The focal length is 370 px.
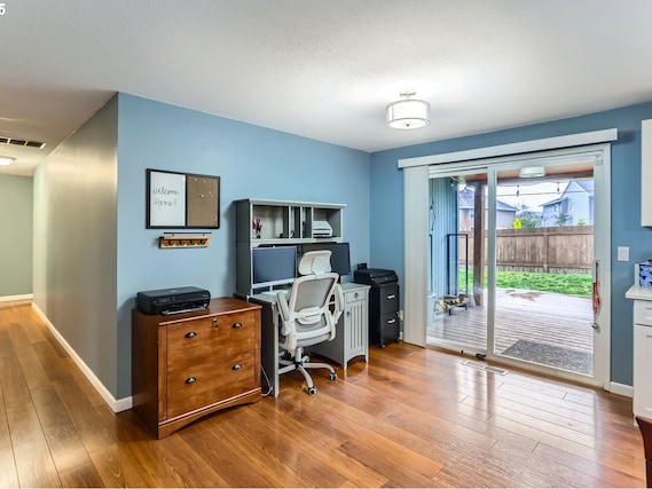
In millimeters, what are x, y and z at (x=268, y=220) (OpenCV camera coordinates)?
(-606, -254, 3839)

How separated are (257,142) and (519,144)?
262cm

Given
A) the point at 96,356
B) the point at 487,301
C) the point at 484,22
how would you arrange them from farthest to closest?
the point at 487,301 > the point at 96,356 > the point at 484,22

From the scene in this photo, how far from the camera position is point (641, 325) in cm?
265

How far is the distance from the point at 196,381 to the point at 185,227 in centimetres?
128

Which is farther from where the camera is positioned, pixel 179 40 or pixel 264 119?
pixel 264 119

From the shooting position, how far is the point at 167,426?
2.45m

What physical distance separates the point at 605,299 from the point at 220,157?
3.70 metres

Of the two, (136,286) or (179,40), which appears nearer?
(179,40)

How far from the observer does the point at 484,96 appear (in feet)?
9.54

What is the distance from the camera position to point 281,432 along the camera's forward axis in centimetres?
251

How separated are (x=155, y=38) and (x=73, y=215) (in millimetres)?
2599

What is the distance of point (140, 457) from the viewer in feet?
7.26

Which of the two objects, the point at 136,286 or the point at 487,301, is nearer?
the point at 136,286

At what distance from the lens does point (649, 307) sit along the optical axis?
262cm

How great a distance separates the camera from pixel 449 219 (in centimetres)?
452

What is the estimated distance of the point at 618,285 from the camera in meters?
3.22

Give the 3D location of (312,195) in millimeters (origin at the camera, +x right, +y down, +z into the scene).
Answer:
(-163, -574, 4252)

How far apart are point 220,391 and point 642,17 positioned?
337cm

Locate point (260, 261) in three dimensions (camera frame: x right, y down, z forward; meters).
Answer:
(-0.61, 0.16, 3.39)

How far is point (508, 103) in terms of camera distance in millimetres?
3074

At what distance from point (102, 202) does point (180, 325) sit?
136 centimetres

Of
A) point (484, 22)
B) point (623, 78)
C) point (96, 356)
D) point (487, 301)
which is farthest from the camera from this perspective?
point (487, 301)
